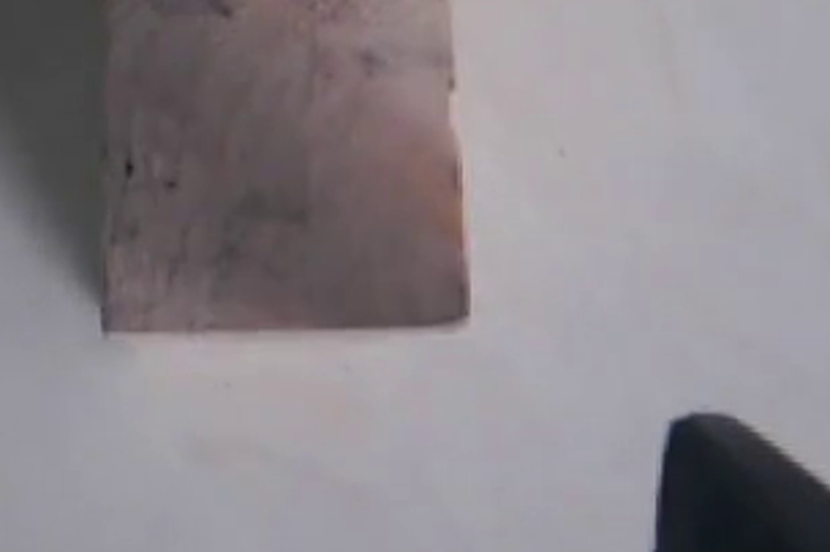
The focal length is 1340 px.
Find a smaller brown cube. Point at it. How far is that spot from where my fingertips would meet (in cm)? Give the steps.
Where the fingertips would meet: at (315, 524), depth: about 12.0 cm
Smaller brown cube: at (281, 172), depth: about 14.1 cm
Forward = object depth - fingertip depth = 14.1 - 12.0 = 2.1 cm
Right of the fingertips: about -0.3 cm
Down from the fingertips: about -3.1 cm
Straight-line distance = sqrt(forward^2 + right^2 + down^2) = sqrt(2.1^2 + (-0.3)^2 + (-3.1)^2) = 3.8 cm
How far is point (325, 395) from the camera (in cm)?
17.7
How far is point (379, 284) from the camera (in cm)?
13.9
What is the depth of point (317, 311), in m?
0.138
